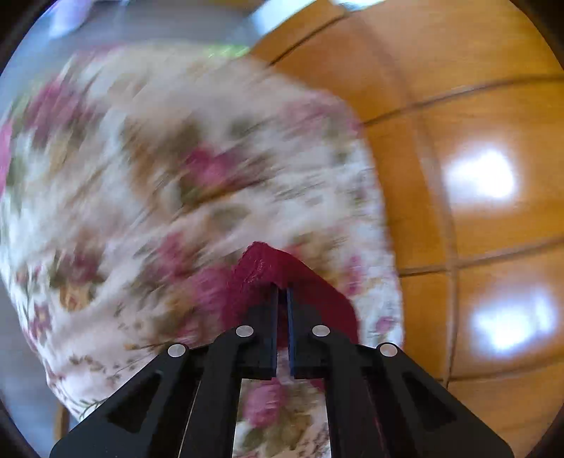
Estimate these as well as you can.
The z-distance from the camera to the floral bedspread at (159, 176) is 0.119 m.
A straight line from the surface at (368, 95) to the surface at (378, 289) would be 0.469 m long.
As far as I can tell, the surface at (231, 202) is 0.164 m from the camera.
The photo places the surface at (368, 95) at a depth of 0.444 m.
The photo places the surface at (177, 98) at a depth of 0.127 m.
The surface at (192, 308) appears at a camera distance of 0.127 m.
